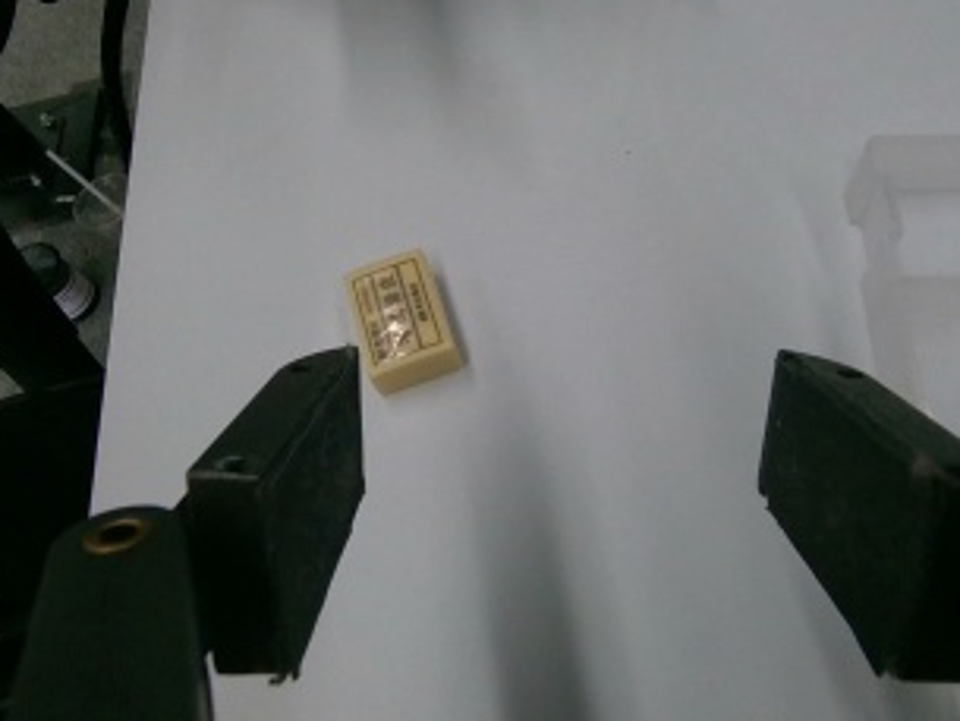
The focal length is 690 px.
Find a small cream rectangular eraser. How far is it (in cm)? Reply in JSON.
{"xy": [404, 322], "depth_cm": 17.4}
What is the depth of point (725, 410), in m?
0.165
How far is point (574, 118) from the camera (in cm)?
21.6
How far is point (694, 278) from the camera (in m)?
0.183
